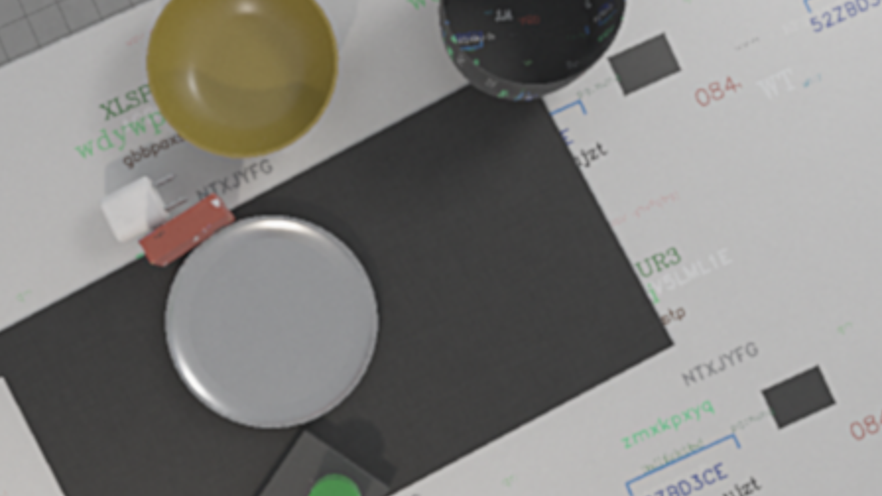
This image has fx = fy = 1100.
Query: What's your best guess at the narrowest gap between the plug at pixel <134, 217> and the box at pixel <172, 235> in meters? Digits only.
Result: 0.007
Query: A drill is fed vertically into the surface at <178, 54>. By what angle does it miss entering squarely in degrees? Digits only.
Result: 44
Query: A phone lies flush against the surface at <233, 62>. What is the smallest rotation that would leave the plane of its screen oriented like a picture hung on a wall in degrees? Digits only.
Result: 90
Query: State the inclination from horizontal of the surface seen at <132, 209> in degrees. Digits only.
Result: 1
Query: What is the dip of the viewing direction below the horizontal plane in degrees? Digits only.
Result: 85
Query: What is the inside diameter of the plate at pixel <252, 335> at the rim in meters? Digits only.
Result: 0.149
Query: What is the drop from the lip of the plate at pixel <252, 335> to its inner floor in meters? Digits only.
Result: 0.008
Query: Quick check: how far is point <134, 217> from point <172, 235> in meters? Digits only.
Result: 0.045
